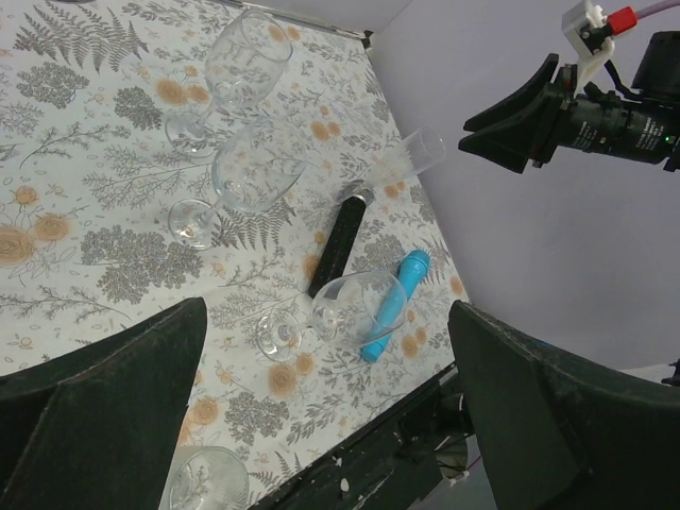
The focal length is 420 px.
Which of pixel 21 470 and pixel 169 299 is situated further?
pixel 169 299

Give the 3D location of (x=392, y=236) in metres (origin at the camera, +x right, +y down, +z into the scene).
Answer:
(0.113, -0.042, 0.772)

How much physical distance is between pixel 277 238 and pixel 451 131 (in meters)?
0.499

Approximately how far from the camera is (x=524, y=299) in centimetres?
83.4

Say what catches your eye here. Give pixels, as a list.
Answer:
- glass [346,306]

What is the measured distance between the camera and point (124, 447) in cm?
9.1

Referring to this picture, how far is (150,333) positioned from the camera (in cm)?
10.6

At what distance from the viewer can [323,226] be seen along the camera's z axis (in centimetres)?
66.5

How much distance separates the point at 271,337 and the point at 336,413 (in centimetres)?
14.0

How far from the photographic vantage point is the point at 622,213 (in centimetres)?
68.7

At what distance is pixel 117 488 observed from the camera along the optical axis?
0.291 ft

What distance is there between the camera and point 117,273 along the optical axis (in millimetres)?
444

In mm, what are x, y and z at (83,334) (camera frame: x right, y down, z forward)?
(-244, 74, 405)

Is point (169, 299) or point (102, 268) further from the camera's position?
point (169, 299)

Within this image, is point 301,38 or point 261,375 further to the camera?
point 301,38

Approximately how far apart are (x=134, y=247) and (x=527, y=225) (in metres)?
0.687

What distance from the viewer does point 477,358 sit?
12.2cm

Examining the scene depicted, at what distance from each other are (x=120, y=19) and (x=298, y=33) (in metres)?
0.344
